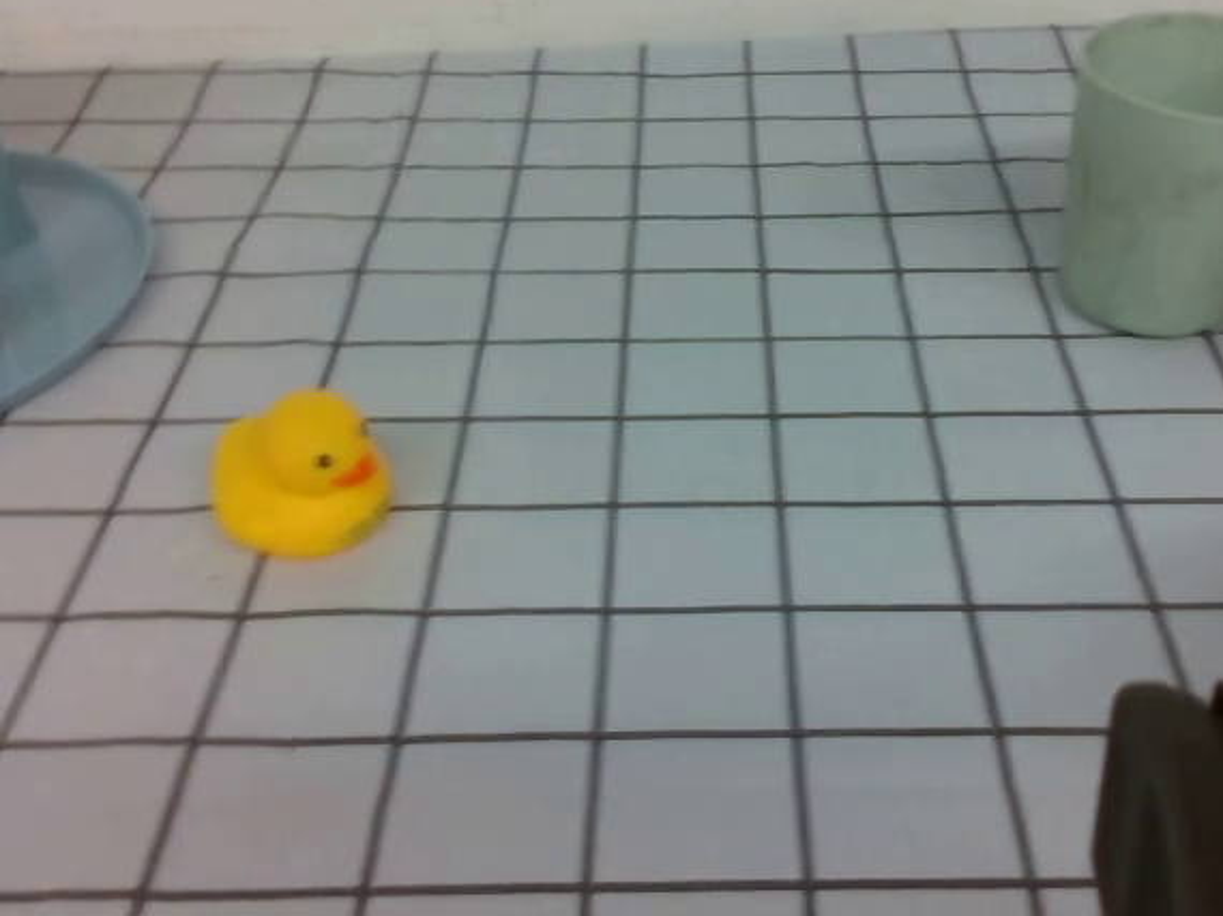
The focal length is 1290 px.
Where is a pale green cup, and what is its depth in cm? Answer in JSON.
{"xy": [1189, 172], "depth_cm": 35.7}
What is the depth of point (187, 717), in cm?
29.8
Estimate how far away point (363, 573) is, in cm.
33.1
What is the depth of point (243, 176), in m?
0.475
